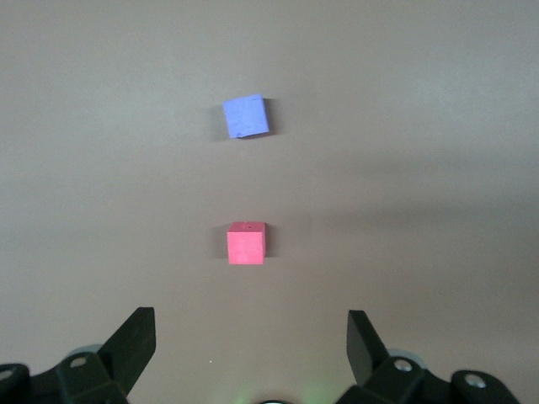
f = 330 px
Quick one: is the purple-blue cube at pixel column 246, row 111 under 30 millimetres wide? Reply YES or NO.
NO.
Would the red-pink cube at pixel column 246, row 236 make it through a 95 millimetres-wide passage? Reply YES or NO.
YES.
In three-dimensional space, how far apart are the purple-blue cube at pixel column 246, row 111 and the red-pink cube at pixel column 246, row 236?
205 millimetres.
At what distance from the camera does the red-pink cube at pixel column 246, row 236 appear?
557 millimetres.
